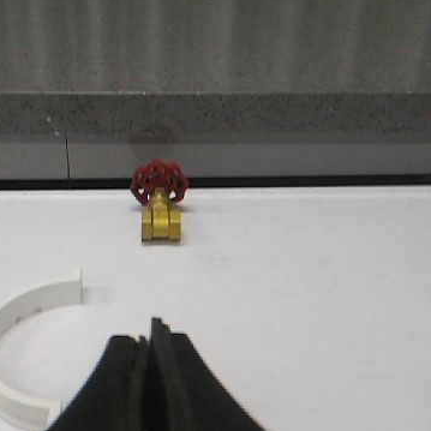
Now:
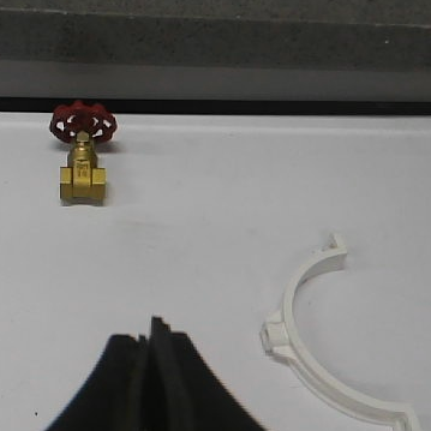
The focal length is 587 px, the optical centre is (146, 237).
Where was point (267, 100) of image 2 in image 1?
[320, 173]
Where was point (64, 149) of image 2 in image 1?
[142, 210]
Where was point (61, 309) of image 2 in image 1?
[147, 314]
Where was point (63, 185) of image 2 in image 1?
[144, 225]
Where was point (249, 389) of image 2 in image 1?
[336, 372]
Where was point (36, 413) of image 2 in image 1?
hidden
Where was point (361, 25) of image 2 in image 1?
[395, 93]
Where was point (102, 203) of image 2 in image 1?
[178, 243]
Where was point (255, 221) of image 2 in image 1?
[322, 253]
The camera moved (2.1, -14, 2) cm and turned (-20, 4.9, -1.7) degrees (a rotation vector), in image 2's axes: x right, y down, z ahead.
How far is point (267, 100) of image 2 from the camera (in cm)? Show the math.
In image 1: (320, 173)
Lens distortion: small
Corrected for the turn = (320, 173) rotated by (20, -4.9, 1.7) degrees = (286, -43)
Disparity in y = -43 - 100 = -143 px
Pixels from centre = -43 - 237 = -280 px
Depth = (focal length * move down - pixels from centre * move ahead) / disparity = (587 * (-14) - (-280) * 2) / (-143) = (-8218 - (-560)) / (-143) = -7658 / (-143) = 53.6 cm
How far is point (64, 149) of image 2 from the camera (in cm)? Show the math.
In image 1: (142, 210)
Lens distortion: small
Corrected for the turn = (142, 210) rotated by (20, -4.9, 1.7) degrees = (93, -9)
Disparity in y = -9 - 149 = -158 px
Pixels from centre = -9 - 237 = -246 px
Depth = (focal length * move down - pixels from centre * move ahead) / disparity = (587 * (-14) - (-246) * 2) / (-158) = (-8218 - (-492)) / (-158) = -7726 / (-158) = 48.9 cm
